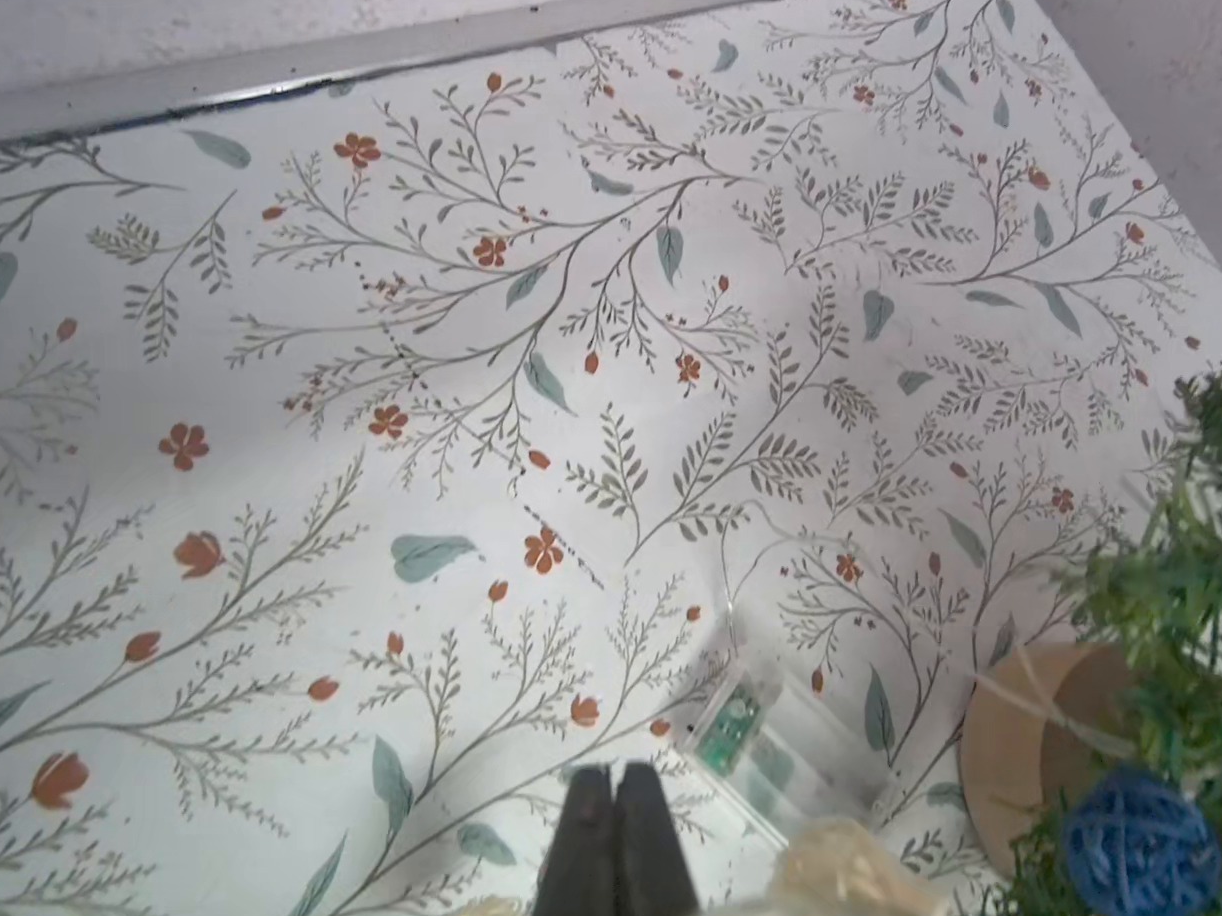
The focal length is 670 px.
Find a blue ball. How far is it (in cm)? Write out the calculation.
Position in the image: (1139, 840)
Edge pixels: (1092, 909), (1193, 804)
Span in pixels = sqrt((1193 - 1092)^2 + (909 - 804)^2) = 146 px
Actual span: about 3.2 cm
Distance = focal length * actual span / span in pixels = 670 * 3.2 / 146 = 14.7 cm
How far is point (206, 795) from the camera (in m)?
0.220
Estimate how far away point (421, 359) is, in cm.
28.1
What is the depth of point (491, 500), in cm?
27.1
